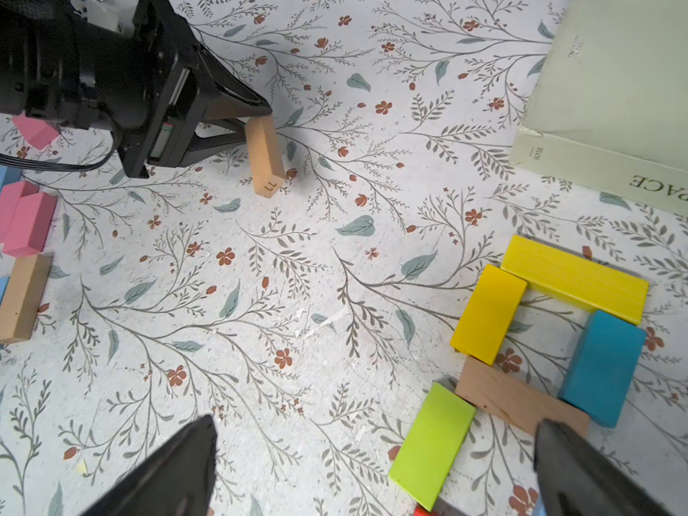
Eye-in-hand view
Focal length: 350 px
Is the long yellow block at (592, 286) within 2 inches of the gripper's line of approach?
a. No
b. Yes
a. No

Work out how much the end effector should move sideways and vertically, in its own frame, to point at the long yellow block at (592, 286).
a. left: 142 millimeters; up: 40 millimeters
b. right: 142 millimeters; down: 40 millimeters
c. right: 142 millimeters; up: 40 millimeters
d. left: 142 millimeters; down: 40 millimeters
b. right: 142 millimeters; down: 40 millimeters

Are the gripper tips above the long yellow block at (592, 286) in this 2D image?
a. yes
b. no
b. no

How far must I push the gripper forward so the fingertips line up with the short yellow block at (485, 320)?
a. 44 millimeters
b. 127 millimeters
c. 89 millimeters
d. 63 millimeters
b. 127 millimeters

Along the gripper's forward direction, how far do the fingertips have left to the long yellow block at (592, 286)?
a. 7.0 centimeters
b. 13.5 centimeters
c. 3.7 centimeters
b. 13.5 centimeters

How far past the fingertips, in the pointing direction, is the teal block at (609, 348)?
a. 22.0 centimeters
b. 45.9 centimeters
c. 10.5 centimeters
c. 10.5 centimeters

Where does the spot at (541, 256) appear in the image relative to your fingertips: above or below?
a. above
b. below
a. above

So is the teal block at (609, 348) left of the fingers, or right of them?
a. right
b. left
a. right

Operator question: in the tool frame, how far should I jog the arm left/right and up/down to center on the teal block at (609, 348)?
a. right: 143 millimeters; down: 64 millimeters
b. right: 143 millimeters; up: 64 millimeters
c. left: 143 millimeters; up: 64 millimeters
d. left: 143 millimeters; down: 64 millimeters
a. right: 143 millimeters; down: 64 millimeters

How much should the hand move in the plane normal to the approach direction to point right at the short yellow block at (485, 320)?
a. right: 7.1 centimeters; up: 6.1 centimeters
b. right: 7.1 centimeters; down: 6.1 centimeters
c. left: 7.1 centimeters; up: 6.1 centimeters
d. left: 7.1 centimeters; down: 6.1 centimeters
b. right: 7.1 centimeters; down: 6.1 centimeters

